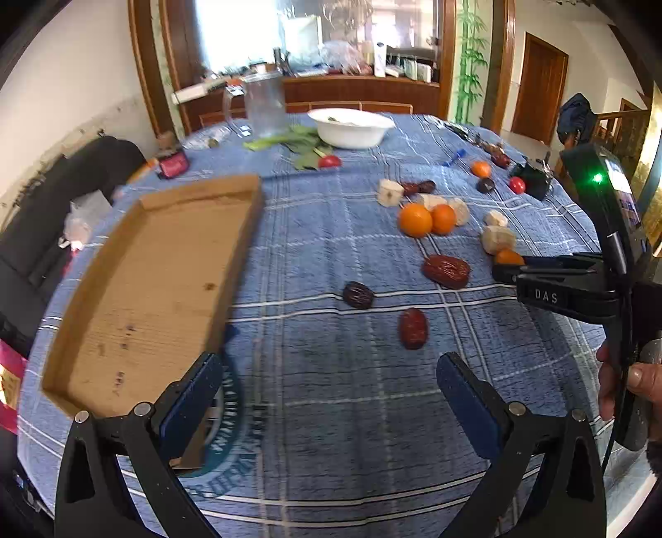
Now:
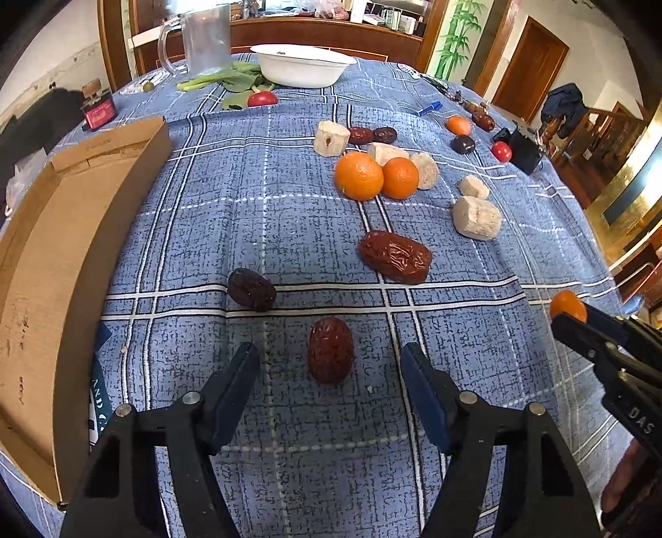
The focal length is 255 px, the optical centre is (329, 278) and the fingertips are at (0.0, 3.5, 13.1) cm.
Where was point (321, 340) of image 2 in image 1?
[408, 321]
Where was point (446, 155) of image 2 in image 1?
[473, 196]
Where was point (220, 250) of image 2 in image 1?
[329, 272]
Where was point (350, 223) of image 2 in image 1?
[413, 253]
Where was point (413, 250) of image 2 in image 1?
[458, 264]
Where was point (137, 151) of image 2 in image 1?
[233, 199]
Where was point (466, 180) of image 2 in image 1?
[490, 214]
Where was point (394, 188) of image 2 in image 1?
[440, 226]
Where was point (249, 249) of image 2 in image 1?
[349, 271]
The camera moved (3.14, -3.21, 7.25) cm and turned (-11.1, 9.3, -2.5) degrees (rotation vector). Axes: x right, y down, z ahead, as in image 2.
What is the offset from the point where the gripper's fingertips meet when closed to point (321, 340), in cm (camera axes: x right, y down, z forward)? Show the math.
Match in image 1: (408, 321)
Lens distortion: small
Corrected for the turn = (408, 321) rotated by (11.1, -9.3, 2.5) degrees = (363, 273)
Parallax in y = 273 − 340 = -67 px
Pixels from centre = 273 − 278 = -5 px
Depth = (focal length × move down − pixels from centre × move ahead) ÷ parallax = (255 × (-3.21) − (-5) × 7.25) ÷ (-67) = (-818.55 − (-36.25)) ÷ (-67) = -782.3 ÷ (-67) = 11.7 cm
Right of the camera = (x − centre x) × depth ÷ focal length = (321 − 329) × 11.7 ÷ 255 = -0.4 cm
Down from the camera = (y − centre y) × depth ÷ focal length = (340 − 278) × 11.7 ÷ 255 = 2.8 cm
Offset = (right, down, depth) − fingertips = (-0.4, 2.8, 11.7) − (0.0, 3.5, 13.1) = (-0.4, -0.7, -1.4) cm
Between the fingers? yes
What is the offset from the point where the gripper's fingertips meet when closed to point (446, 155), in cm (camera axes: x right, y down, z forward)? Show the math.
Match in image 1: (473, 196)
Lens distortion: too large to triangulate
Estimated depth ≈ 23.8 cm
Right of the camera ≈ 12.9 cm
Down from the camera ≈ -13.7 cm
Offset = (right, down, depth) − fingertips = (12.9, -13.7, 23.8) − (0.0, 3.5, 13.1) = (12.9, -17.2, 10.7) cm
Between the fingers? no
